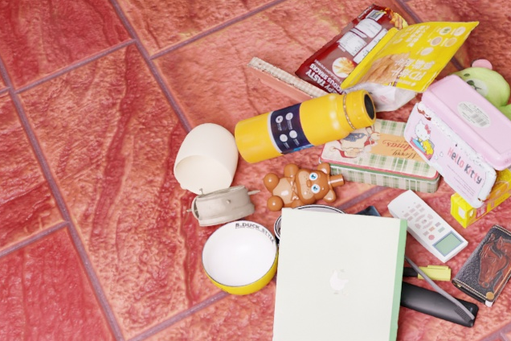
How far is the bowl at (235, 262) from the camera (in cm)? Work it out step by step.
Opposite edges: (201, 257), (277, 257)
True size across the line of sight: about 11.8 cm
Size in the image = 277 - 201 = 76 px
Focal length: about 740 px
Distance from the camera = focal length * true size / size in the image = 740 * 11.8 / 76 = 114.9 cm
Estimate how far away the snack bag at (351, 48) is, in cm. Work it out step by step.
Opposite edges: (313, 84), (390, 8)
True size across the line of sight: about 19.9 cm
Size in the image = sqrt((390 - 313)^2 + (84 - 8)^2) = 108 px
Distance from the camera = focal length * true size / size in the image = 740 * 19.9 / 108 = 136.4 cm
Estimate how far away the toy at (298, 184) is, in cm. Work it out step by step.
Opposite edges: (267, 189), (343, 176)
True size across the line of sight: about 12.6 cm
Size in the image = sqrt((343 - 267)^2 + (189 - 176)^2) = 77 px
Distance from the camera = focal length * true size / size in the image = 740 * 12.6 / 77 = 121.1 cm
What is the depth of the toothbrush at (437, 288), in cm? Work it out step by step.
Opposite edges: (405, 258), (474, 319)
True size across the line of sight: about 14.1 cm
Size in the image = sqrt((474 - 405)^2 + (319 - 258)^2) = 92 px
Distance from the camera = focal length * true size / size in the image = 740 * 14.1 / 92 = 113.4 cm
